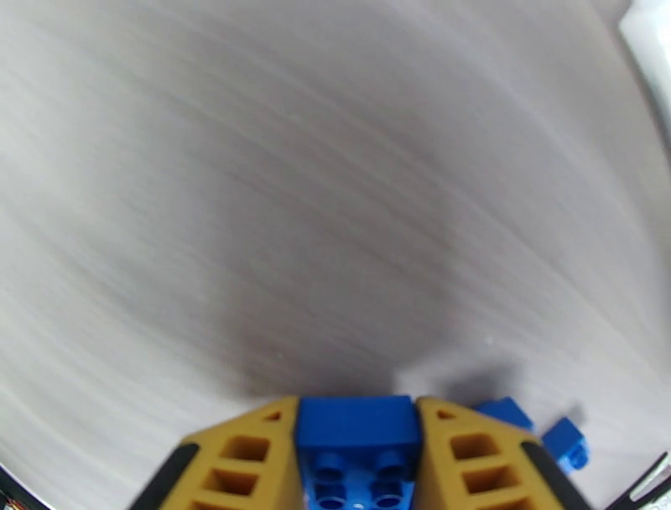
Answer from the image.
Given 100 mm, is the blue lego at (356, 435) nearer the camera than that? Answer: Yes.
Is pixel (559, 365) nearer to the point the photo was taken from than pixel (428, 247)? Answer: No.
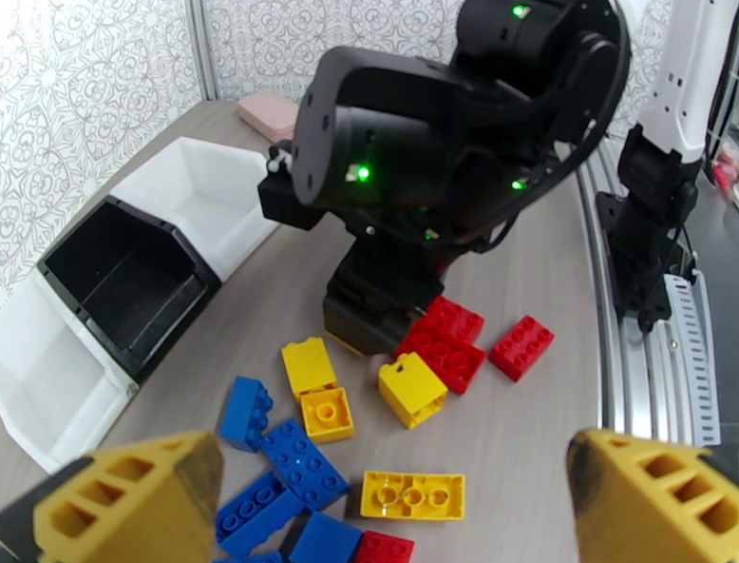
Given 100 mm, is pixel (627, 328) nearer the camera than that? Answer: No.
Is pixel (171, 494) nearer to the point the photo was taken from than the legos at (413, 495)? Answer: Yes.
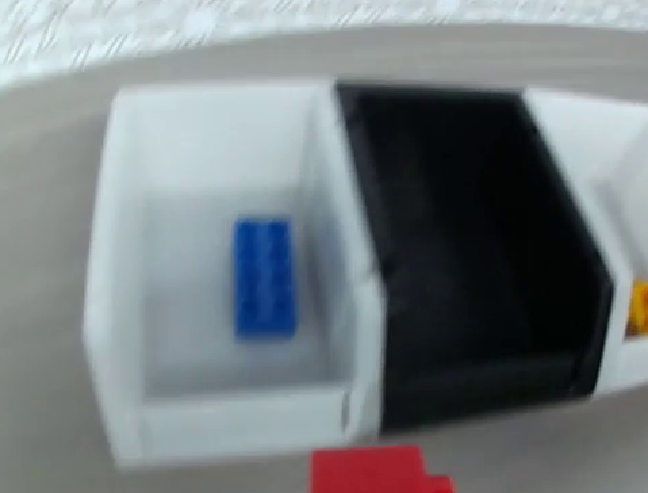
Given 850 mm, is the black container at (463, 233) nearer the camera than that? Answer: Yes.
